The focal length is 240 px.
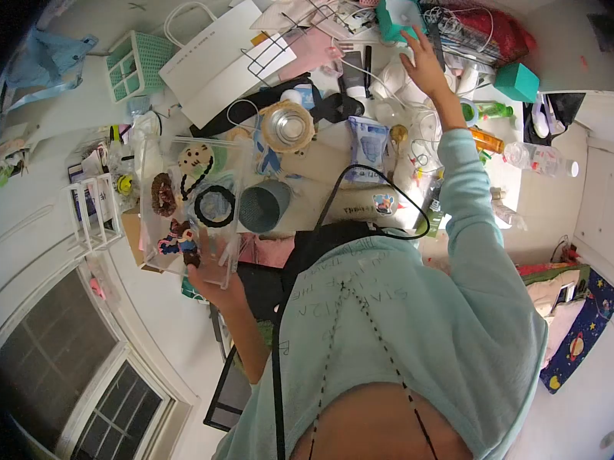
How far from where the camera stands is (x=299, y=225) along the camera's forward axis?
1.836ft

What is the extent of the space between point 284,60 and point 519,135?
58.5 cm

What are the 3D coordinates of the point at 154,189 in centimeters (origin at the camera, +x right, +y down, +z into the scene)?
(-22.8, -6.1, 29.5)

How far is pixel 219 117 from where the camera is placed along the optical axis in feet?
1.570

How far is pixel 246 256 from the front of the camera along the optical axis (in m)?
1.342

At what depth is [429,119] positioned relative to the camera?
42.3 centimetres

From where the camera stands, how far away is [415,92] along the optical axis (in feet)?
1.337

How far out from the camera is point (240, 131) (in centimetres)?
49.4

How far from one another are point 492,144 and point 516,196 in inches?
6.46

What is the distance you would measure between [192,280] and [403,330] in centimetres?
29.0

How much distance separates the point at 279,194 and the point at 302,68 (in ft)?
0.956

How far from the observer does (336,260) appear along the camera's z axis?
39.8cm

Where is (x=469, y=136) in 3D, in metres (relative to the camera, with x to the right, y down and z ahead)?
(0.246, -0.146, 0.276)

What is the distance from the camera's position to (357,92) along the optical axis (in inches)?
16.46

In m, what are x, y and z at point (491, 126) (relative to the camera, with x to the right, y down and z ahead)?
(0.427, -0.252, 0.387)

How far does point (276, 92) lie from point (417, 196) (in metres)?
0.391

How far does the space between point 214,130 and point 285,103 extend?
230mm

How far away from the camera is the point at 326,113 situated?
0.451 meters
